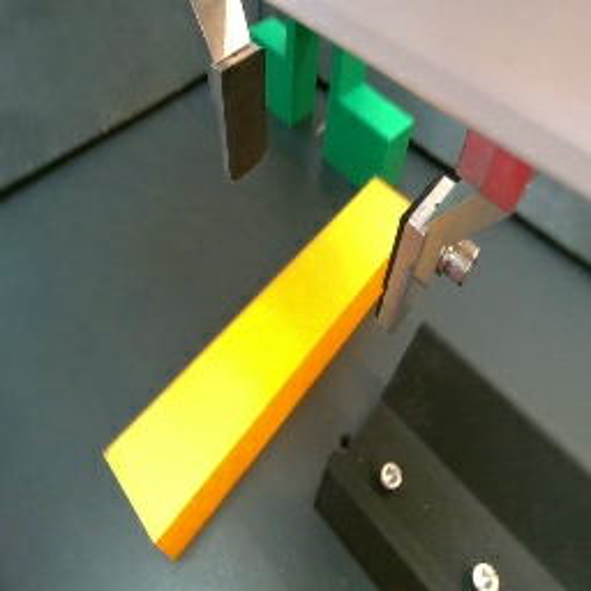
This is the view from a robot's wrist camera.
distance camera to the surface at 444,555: 167 mm.
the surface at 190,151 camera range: 306 mm.
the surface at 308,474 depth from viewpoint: 189 mm.
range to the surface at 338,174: 302 mm.
